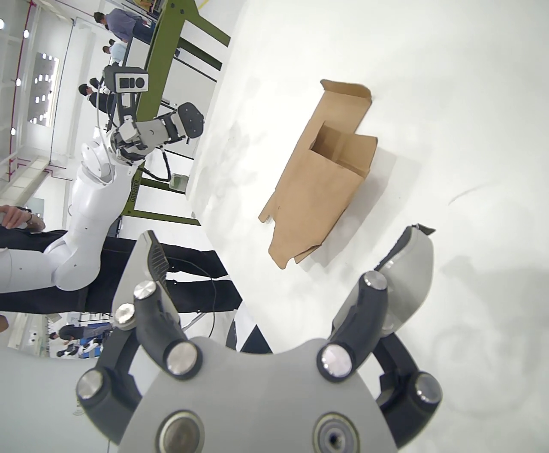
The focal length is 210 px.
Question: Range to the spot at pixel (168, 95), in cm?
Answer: 157.3 centimetres

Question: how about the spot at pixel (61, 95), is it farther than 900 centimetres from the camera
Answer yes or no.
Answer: no

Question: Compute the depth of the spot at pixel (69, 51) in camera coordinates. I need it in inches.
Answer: 161.9 inches

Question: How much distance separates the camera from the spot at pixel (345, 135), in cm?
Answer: 24.3 centimetres

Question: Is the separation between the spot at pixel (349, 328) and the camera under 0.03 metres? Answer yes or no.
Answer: no

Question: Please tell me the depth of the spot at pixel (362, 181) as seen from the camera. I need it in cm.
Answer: 18.9 centimetres

